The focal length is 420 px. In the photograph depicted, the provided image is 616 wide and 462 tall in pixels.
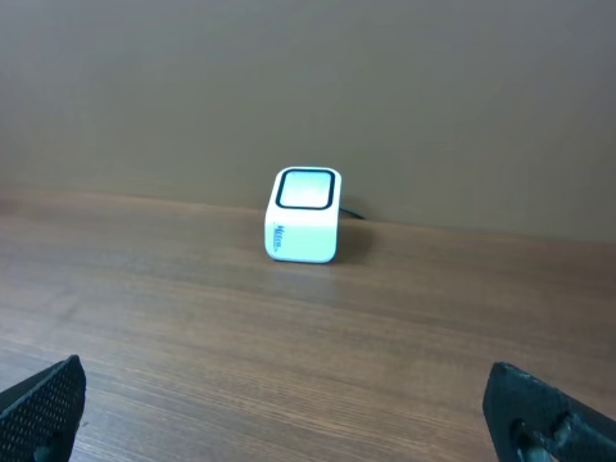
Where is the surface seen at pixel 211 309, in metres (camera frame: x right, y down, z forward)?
(-0.103, 0.084, 0.439)

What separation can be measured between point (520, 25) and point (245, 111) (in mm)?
370

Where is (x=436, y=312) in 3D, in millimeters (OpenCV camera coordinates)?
(132, 84, 437)

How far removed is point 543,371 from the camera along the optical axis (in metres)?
0.361

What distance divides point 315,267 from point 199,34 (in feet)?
1.233

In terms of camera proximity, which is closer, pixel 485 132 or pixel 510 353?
pixel 510 353

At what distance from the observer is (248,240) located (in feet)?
1.921

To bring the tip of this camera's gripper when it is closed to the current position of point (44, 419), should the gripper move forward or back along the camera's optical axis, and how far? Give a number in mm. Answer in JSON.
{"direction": "back", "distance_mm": 18}

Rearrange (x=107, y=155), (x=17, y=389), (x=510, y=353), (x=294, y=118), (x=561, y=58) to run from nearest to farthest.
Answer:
(x=17, y=389)
(x=510, y=353)
(x=561, y=58)
(x=294, y=118)
(x=107, y=155)

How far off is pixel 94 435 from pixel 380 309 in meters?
0.282

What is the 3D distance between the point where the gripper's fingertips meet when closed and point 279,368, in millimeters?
280

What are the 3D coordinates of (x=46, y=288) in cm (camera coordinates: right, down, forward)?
(-31.0, 6.8, 47.4)

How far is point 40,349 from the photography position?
378 millimetres

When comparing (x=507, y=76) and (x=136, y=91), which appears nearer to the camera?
(x=507, y=76)

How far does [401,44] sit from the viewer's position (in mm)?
533

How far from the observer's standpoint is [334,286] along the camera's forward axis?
0.479 m

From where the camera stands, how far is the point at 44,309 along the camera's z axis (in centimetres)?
43.5

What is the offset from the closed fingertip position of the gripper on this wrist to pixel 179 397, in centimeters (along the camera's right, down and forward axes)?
(-9.9, 10.0, 23.6)

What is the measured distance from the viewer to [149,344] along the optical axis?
1.268ft

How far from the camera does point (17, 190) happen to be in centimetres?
78.8

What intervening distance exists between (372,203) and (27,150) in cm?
66.2

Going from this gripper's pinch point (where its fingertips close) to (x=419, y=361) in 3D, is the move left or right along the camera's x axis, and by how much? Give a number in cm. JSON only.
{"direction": "right", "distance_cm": 10.3}

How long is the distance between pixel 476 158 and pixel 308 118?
0.237 metres

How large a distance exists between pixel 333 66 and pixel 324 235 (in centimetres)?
23.6

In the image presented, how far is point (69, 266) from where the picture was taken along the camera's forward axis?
52.2 cm

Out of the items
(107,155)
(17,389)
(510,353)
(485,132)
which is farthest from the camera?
(107,155)

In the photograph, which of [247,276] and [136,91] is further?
[136,91]
